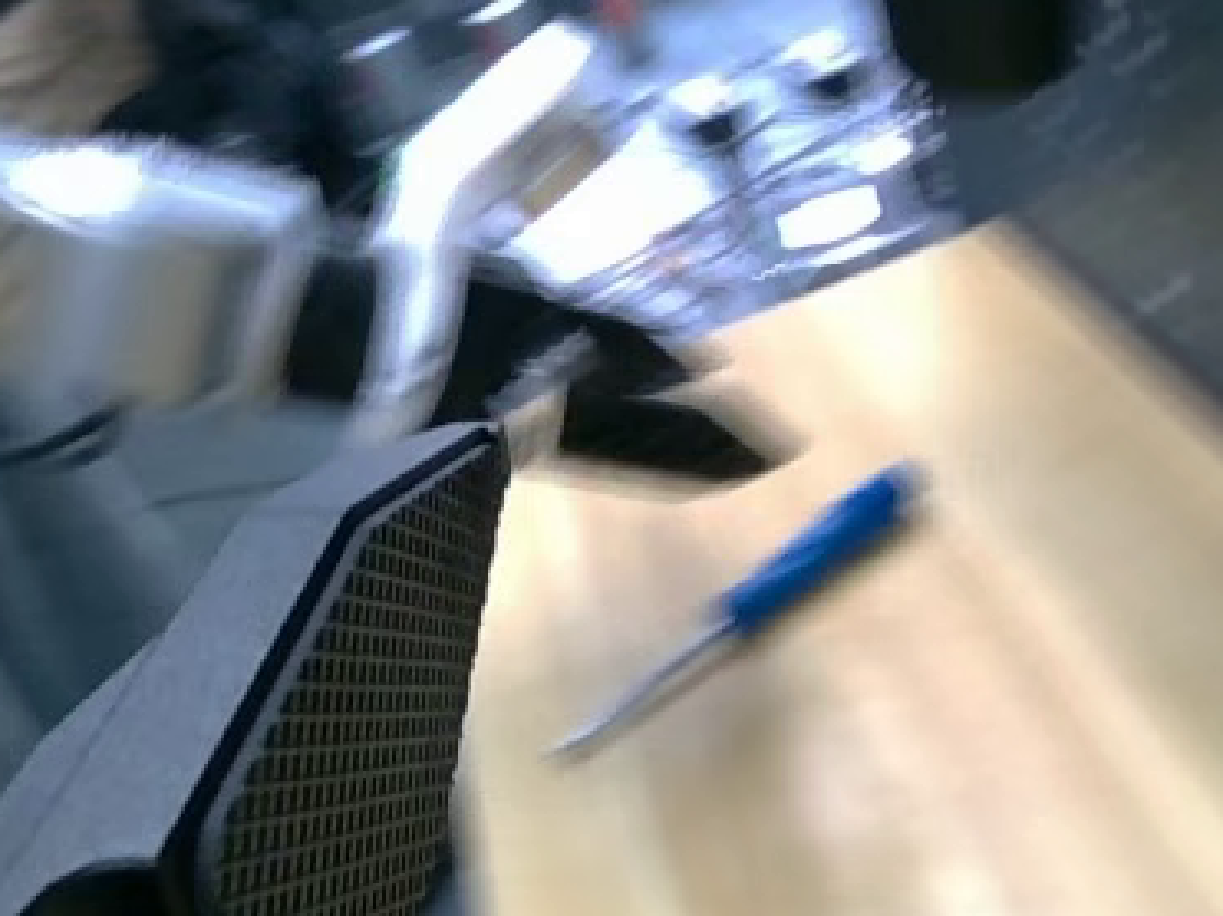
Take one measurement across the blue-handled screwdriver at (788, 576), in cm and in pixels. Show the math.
Real span ~ 15.3 cm
Endpoints: (558, 756), (917, 477)
Apparent span = sqrt((917 - 558)**2 + (756 - 477)**2) = 455 px
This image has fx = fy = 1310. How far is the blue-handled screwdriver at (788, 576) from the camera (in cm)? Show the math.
Depth = focal length * real span / apparent span = 1310 * 15.3 / 455 = 44.1 cm
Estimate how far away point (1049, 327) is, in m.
0.536
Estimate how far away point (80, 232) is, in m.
0.286
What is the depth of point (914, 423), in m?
0.508
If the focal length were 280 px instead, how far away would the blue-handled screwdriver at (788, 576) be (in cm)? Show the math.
Depth = focal length * real span / apparent span = 280 * 15.3 / 455 = 9.4 cm
